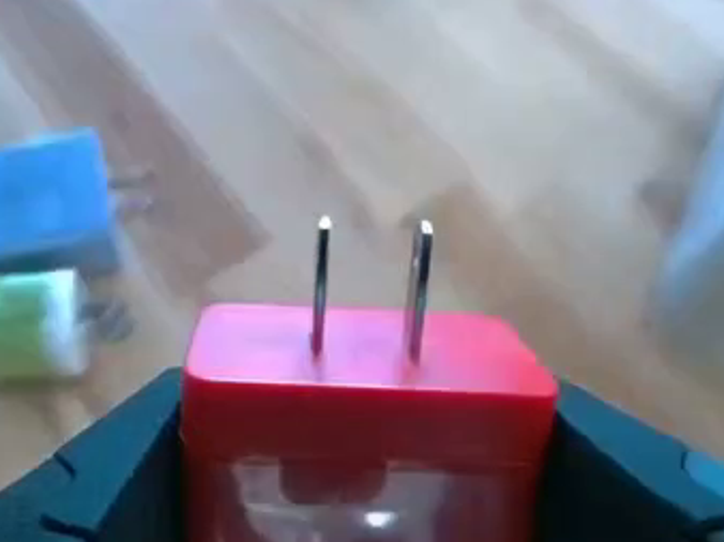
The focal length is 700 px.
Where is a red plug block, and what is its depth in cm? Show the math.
Location: (371, 448)
Opposite edges: (183, 440), (547, 440)
Size in pixels = 547 − 183 = 364 px
Actual size ≈ 4.3 cm
Distance = focal length × actual size / size in pixels = 700 × 4.3 / 364 = 8.3 cm
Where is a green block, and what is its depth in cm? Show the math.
Location: (20, 322)
Opposite edges: (20, 272), (25, 381)
Size in pixels = √((25 − 20)² + (381 − 272)²) = 109 px
Actual size ≈ 3.5 cm
Distance = focal length × actual size / size in pixels = 700 × 3.5 / 109 = 22.5 cm
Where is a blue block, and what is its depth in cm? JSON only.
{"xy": [33, 204], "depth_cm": 23.5}
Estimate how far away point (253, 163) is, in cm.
28.3
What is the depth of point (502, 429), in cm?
8.1
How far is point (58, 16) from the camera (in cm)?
31.5
